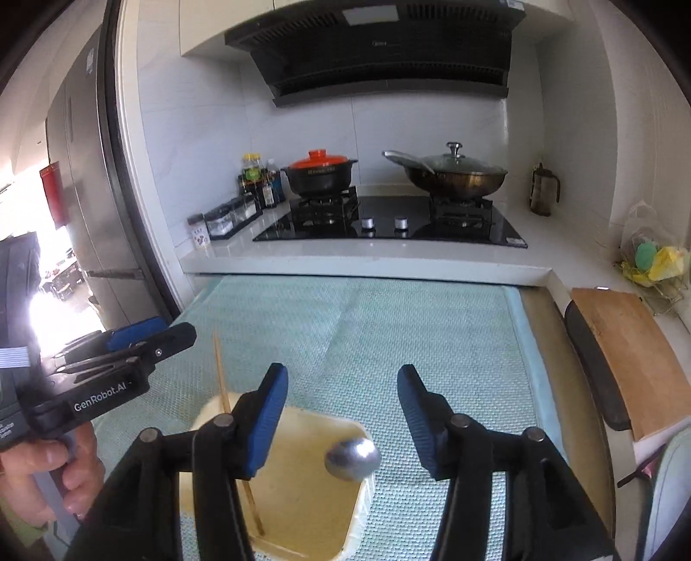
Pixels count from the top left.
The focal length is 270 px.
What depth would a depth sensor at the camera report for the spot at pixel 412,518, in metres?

0.205 metres

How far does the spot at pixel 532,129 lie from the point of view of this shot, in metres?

0.670 metres

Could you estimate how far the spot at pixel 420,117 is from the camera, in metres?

0.802 metres

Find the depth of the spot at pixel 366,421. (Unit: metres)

0.323 metres

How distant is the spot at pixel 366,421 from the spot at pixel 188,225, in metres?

0.805 metres

